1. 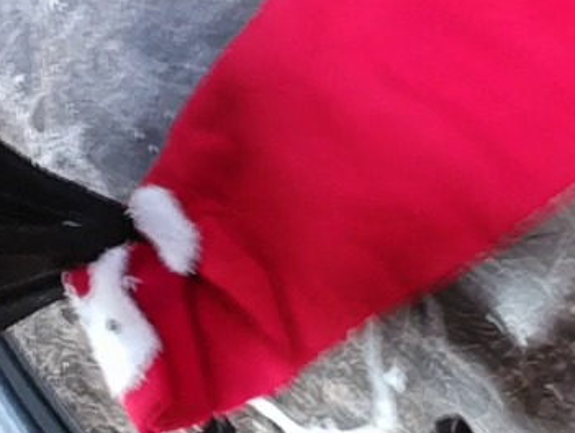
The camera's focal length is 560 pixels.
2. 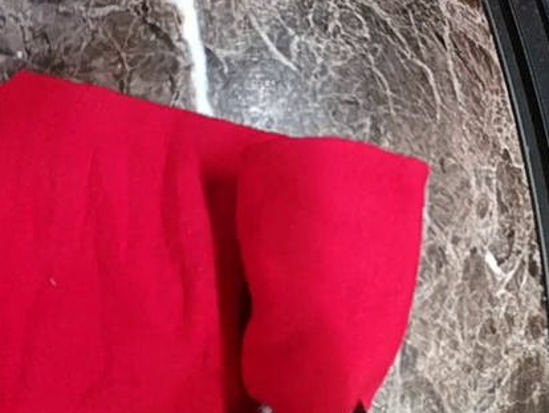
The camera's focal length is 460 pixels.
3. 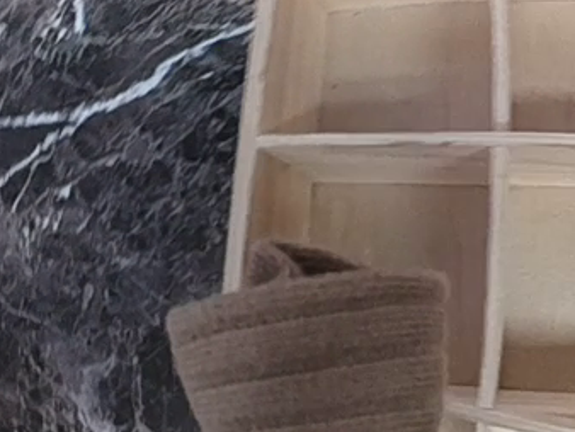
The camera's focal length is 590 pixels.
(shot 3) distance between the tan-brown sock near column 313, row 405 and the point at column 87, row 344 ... 21.4 cm
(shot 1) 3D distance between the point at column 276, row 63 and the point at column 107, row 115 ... 8.5 cm
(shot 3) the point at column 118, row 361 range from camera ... 25.2 cm
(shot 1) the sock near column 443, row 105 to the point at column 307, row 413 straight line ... 9.2 cm
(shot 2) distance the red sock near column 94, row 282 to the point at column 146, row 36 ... 5.9 cm
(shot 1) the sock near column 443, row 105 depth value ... 10.4 cm
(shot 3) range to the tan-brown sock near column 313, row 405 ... 7.4 cm
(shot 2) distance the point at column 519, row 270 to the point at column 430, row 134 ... 5.7 cm
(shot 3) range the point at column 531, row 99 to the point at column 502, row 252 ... 7.9 cm
